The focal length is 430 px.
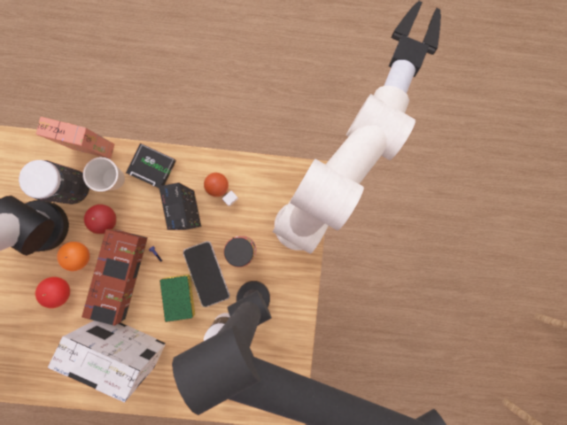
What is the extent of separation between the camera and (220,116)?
1804 mm

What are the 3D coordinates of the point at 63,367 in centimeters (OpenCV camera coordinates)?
(-40.3, 28.3, 78.7)

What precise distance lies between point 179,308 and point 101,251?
0.690 ft

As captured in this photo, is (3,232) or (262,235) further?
(262,235)

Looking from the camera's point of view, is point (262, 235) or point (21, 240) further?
point (262, 235)

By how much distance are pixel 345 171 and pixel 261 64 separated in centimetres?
126.3

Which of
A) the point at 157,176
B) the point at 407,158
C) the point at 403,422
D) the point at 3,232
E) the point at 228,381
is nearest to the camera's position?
the point at 228,381

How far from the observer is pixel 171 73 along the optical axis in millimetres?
1805

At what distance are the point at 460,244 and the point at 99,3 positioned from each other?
1.830 meters

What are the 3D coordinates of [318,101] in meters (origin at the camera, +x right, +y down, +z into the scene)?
(0.148, -0.471, 1.819)

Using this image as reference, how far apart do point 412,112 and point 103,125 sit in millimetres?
1301

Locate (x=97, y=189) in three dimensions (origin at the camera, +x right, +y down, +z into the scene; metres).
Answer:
(-0.405, -0.051, 0.938)

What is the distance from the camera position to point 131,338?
926 mm

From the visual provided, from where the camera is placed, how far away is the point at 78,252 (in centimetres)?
94.3

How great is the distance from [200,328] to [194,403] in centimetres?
63.0

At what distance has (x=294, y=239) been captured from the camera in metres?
0.879

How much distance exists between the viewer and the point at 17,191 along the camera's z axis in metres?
0.999

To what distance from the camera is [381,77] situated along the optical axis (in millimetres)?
1831

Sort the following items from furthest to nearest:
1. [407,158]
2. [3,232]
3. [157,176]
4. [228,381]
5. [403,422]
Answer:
[407,158], [157,176], [3,232], [403,422], [228,381]

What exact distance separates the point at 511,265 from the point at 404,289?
468mm

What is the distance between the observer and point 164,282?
0.962m

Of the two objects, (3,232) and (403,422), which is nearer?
(403,422)

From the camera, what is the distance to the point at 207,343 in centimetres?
40.2
